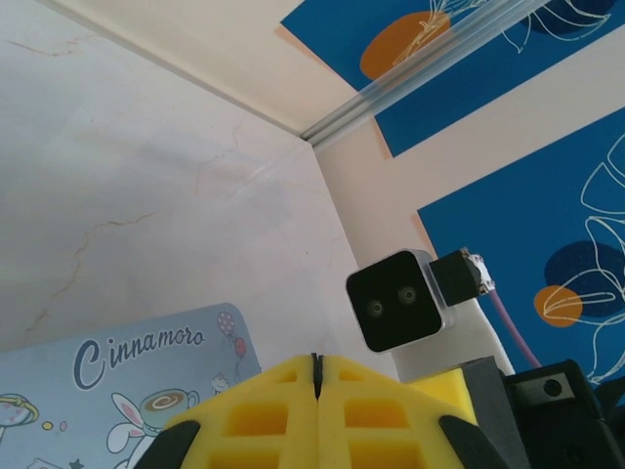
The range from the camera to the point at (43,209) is 27.7 centimeters.
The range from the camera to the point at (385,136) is 73.7 centimeters.
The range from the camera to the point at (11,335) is 22.8 centimeters.
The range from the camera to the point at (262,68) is 57.6 centimeters.
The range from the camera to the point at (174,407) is 21.1 centimeters.
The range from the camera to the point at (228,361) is 25.6 centimeters.
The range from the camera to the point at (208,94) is 53.0 centimeters.
